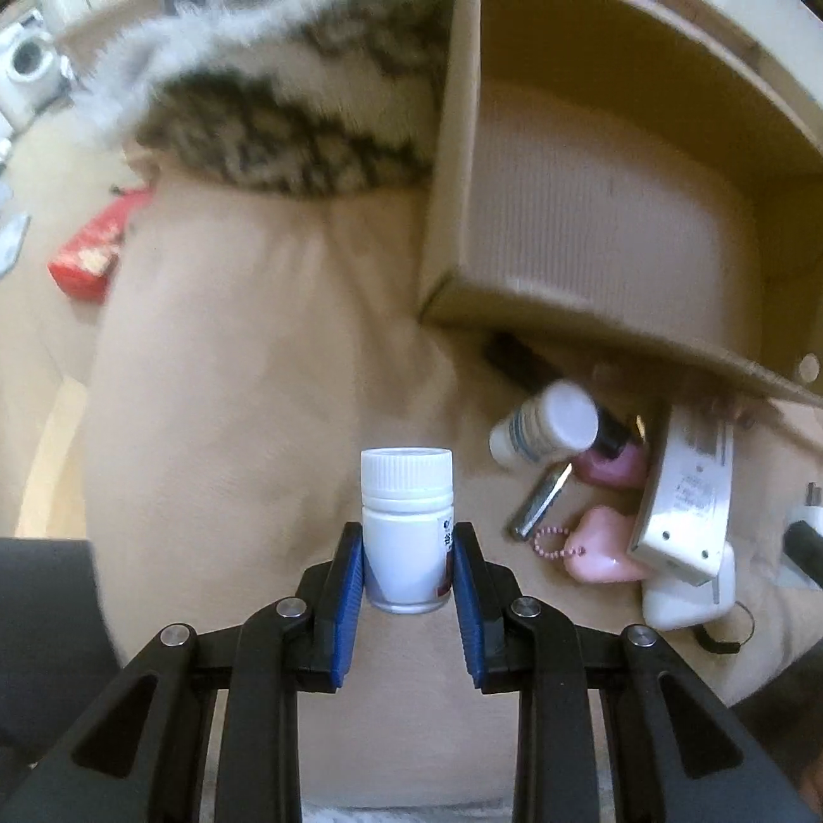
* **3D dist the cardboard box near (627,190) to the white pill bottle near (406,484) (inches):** 8.1
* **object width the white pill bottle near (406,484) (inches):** 1.0
